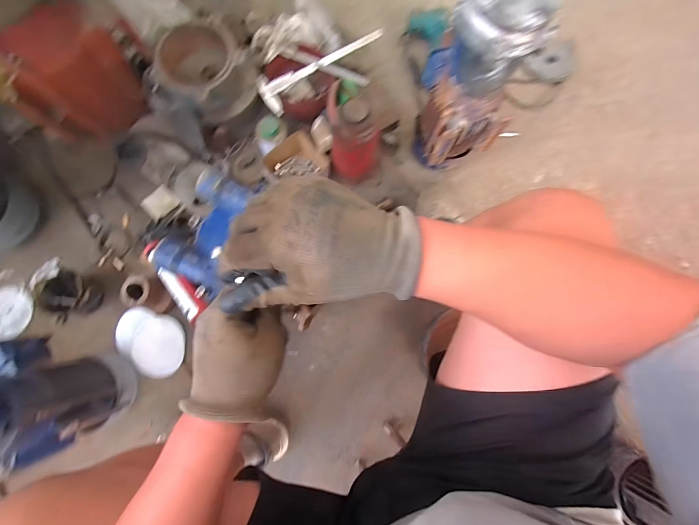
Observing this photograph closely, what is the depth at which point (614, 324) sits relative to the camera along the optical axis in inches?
8.76

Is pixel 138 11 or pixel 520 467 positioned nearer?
pixel 520 467

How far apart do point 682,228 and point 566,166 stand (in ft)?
1.45

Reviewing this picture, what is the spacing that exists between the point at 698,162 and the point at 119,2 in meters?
1.73

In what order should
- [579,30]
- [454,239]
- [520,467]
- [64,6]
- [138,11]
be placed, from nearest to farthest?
[454,239]
[520,467]
[64,6]
[138,11]
[579,30]

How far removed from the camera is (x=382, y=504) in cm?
36.0

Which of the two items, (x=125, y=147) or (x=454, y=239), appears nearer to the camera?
(x=454, y=239)

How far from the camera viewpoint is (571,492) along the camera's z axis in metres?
0.33

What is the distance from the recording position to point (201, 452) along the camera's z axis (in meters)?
0.25

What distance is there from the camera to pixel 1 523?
0.903 ft

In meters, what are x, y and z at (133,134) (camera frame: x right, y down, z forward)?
(-0.570, -0.337, 0.813)

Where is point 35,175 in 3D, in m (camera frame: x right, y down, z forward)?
(-0.859, -0.238, 0.846)

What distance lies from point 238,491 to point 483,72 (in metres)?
0.79

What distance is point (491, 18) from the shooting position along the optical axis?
51.4 centimetres

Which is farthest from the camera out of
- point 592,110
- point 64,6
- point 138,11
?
point 592,110

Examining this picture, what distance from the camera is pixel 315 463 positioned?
0.77 m

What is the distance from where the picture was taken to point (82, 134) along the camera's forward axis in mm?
803

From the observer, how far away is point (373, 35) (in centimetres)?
91.4

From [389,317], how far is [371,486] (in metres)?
0.48

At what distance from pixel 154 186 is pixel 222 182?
63.0 centimetres

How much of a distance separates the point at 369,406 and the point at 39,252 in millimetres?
1026

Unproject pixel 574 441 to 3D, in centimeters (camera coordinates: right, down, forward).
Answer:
(23.4, 18.7, 31.9)

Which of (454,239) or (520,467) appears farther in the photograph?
(520,467)
